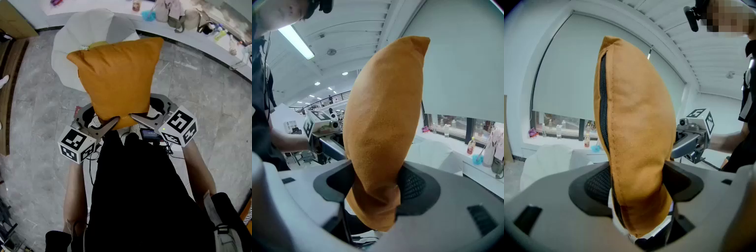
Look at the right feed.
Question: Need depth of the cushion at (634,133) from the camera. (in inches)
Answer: From the lens, the cushion at (634,133) is about 2.6 inches away.

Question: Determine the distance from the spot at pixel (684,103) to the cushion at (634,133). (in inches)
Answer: From the spot at pixel (684,103) to the cushion at (634,133) it is 108.8 inches.

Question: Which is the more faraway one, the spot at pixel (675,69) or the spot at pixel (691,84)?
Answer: Comparing the spot at pixel (691,84) and the spot at pixel (675,69), the more distant object is the spot at pixel (691,84).

